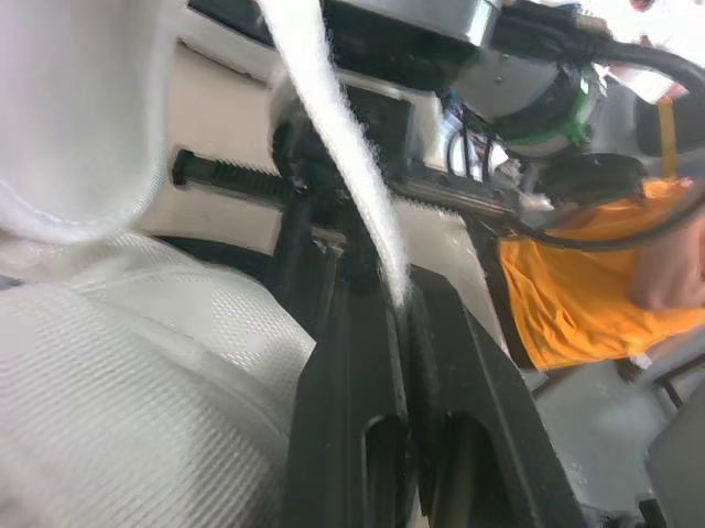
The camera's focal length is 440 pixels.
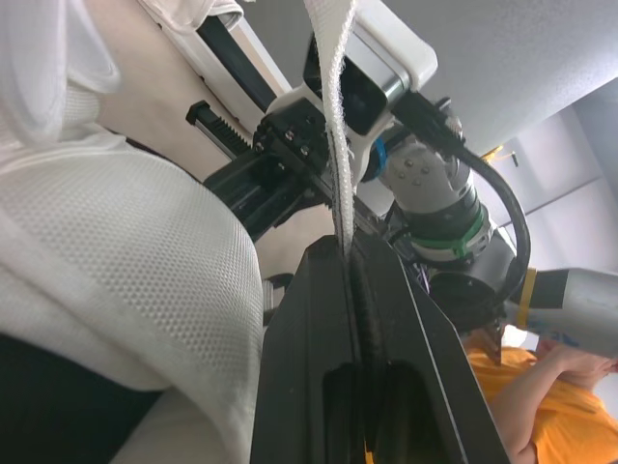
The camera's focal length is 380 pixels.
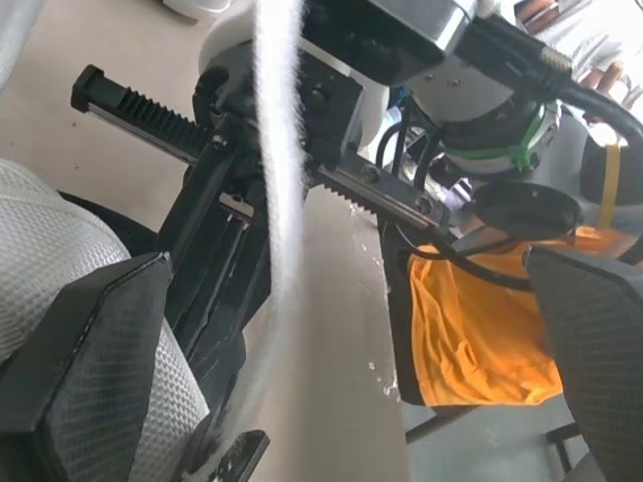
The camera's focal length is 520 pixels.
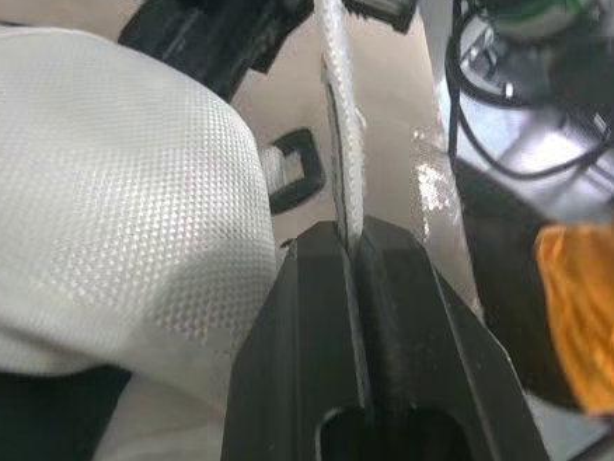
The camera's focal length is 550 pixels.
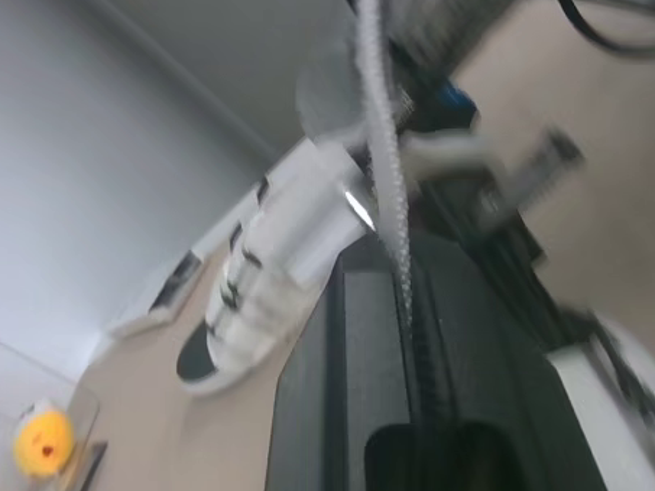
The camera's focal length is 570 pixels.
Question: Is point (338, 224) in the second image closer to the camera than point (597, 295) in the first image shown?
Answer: yes

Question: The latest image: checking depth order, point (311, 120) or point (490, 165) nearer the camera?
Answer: point (490, 165)

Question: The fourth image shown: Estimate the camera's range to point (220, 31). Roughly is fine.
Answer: 16 centimetres

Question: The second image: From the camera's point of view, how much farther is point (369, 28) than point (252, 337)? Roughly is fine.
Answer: 5 centimetres

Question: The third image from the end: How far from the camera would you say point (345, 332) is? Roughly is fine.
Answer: 26 centimetres

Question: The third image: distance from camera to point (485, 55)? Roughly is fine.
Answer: 12 centimetres

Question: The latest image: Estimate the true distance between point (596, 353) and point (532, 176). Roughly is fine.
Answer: 6 centimetres

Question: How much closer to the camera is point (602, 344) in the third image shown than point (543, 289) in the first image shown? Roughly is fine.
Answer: 84 centimetres

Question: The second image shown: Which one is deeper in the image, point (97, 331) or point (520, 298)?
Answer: point (520, 298)

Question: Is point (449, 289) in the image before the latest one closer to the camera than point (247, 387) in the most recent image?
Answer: yes

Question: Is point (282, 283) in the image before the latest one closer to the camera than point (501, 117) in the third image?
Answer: yes

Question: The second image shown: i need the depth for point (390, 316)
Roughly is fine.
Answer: 6 centimetres

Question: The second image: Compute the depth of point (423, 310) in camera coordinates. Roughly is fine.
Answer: 7 centimetres

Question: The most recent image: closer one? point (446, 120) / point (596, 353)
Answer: point (596, 353)

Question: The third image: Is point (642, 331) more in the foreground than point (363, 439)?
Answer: yes

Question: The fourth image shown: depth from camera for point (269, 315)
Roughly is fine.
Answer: 7 centimetres

